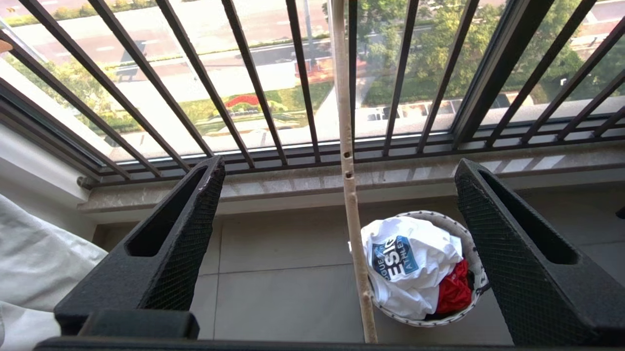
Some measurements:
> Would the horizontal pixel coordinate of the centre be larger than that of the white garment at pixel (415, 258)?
no
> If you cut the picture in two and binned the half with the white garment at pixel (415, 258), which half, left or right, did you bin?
right
